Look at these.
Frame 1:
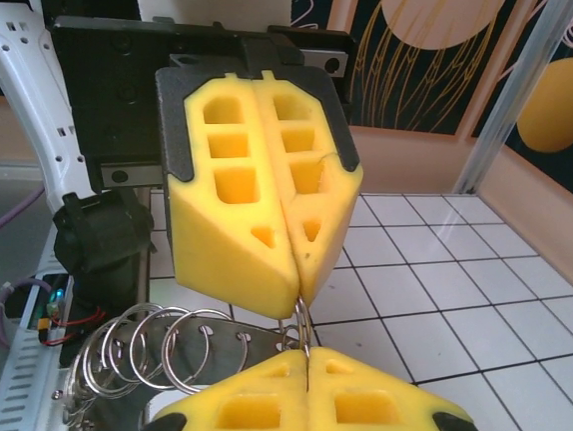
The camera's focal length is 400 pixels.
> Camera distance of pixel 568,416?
0.46m or so.
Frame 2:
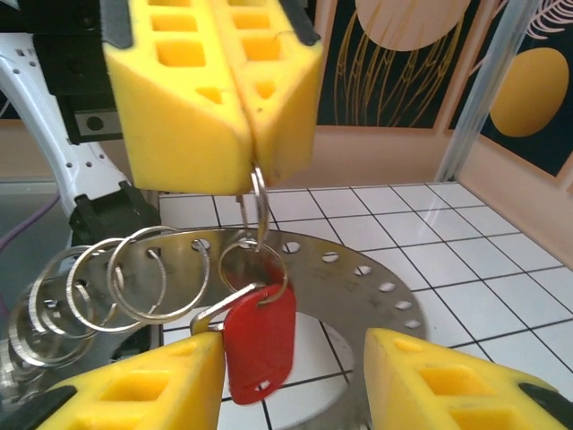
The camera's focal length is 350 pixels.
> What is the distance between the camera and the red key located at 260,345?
It's 0.10m away.
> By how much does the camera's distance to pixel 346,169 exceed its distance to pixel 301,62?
Something like 0.75m.
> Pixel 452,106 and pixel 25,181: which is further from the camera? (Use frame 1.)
Pixel 452,106 lies farther out.
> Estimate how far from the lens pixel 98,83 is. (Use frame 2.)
About 0.12m.
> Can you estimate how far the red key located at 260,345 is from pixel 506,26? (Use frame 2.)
approx 0.89m
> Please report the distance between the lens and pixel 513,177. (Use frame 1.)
Depth: 0.84m.
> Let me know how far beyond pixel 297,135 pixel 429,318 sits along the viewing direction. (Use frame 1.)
I'd say 0.44m.
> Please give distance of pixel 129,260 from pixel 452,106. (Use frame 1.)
That's roughly 0.70m.
